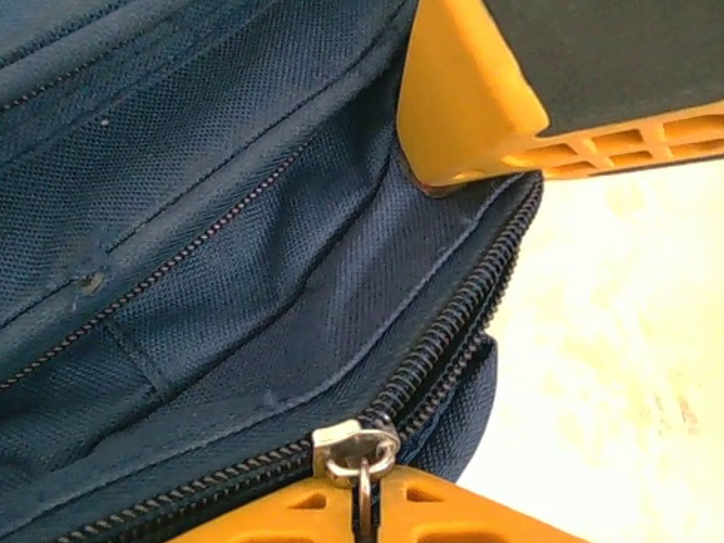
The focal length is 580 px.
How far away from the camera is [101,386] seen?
0.12 metres

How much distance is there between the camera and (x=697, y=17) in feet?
0.22

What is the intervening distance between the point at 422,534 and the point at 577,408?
0.17 metres

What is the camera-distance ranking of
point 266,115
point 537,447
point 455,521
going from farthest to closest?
point 537,447 → point 266,115 → point 455,521

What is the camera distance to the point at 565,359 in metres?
0.23

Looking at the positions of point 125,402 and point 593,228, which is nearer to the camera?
point 125,402

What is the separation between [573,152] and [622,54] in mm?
22

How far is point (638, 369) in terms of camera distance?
0.780 ft

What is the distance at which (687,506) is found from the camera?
0.23 m

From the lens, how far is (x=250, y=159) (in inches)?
4.58

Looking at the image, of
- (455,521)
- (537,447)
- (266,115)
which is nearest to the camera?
(455,521)

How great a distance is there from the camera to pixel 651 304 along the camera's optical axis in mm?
252

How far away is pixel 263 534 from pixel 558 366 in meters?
0.18

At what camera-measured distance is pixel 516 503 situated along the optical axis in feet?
0.65

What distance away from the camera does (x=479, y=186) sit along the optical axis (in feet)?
0.40

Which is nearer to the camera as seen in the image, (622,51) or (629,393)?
(622,51)

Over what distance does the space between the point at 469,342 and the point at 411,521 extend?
4.2 cm

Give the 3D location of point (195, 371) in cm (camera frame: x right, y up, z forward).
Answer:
(-3.5, -2.1, 12.3)

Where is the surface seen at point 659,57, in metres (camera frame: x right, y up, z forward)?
(0.036, 0.026, 0.071)

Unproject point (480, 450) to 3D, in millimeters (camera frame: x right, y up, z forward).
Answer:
(41, -62, 200)

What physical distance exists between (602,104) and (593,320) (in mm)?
178

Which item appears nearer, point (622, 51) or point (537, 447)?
point (622, 51)
